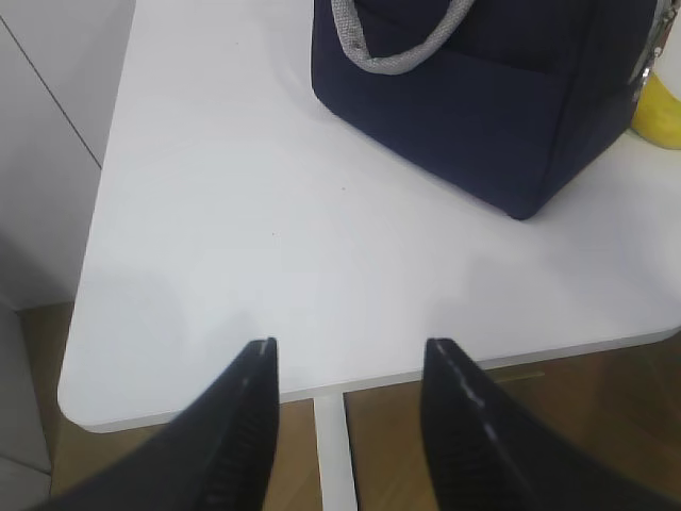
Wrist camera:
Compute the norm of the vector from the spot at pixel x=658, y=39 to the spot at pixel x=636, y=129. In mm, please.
Around 83 mm
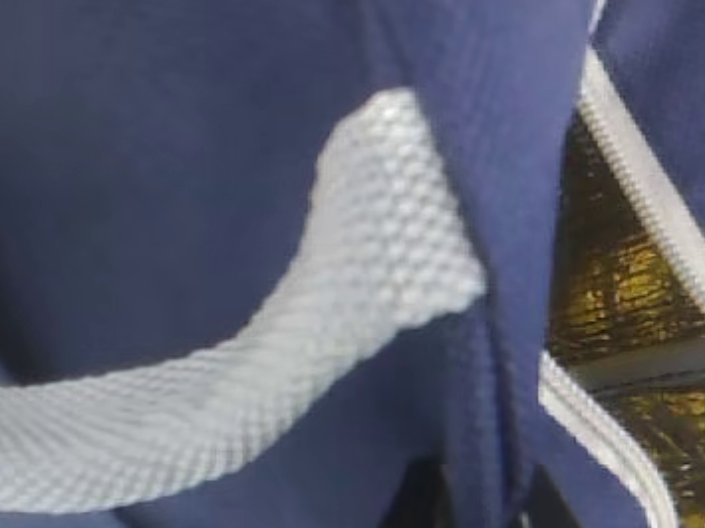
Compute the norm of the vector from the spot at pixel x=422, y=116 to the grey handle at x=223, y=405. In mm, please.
Around 37 mm
